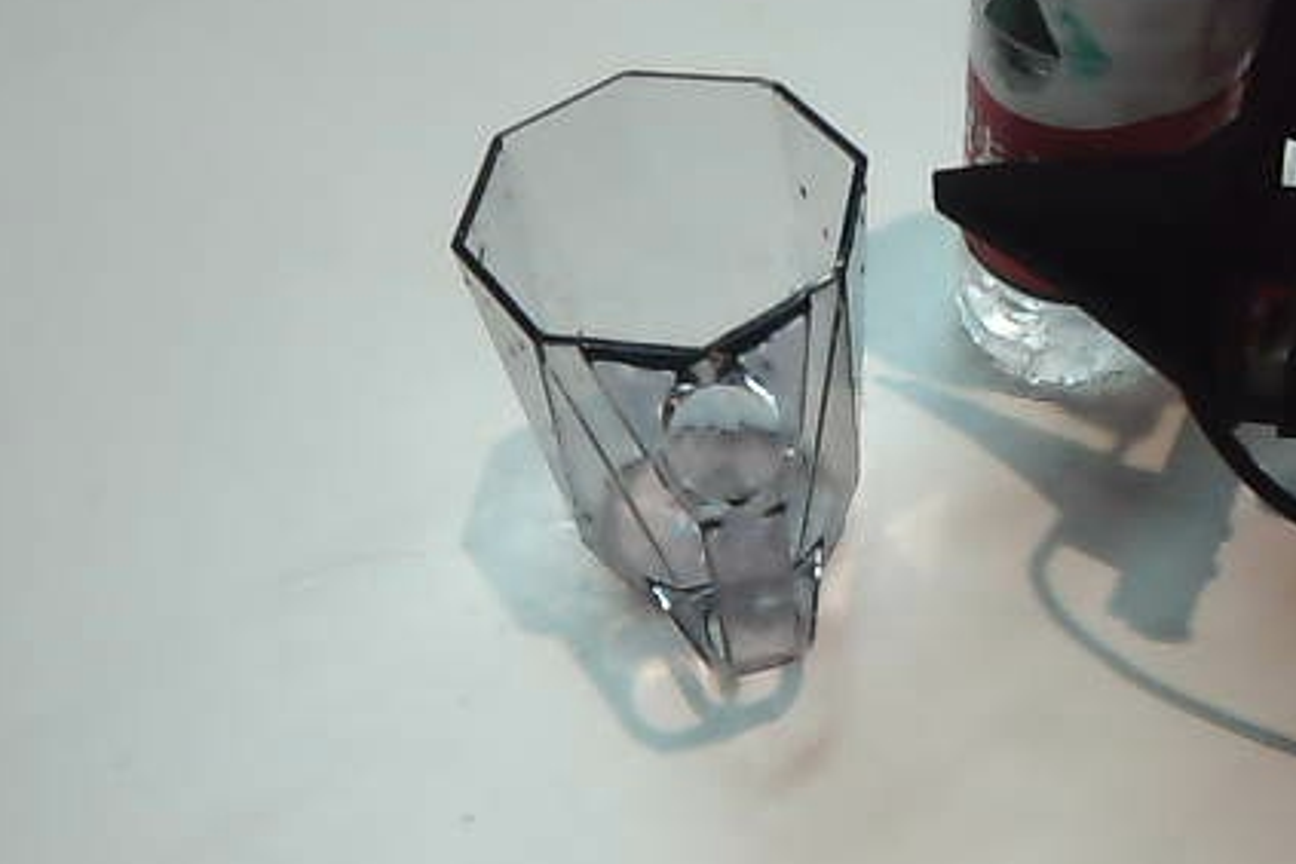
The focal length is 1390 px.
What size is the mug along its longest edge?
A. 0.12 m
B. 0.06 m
A
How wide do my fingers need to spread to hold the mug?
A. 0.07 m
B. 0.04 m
A
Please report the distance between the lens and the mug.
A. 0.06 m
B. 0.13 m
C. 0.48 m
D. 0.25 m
D
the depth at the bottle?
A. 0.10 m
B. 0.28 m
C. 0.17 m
B
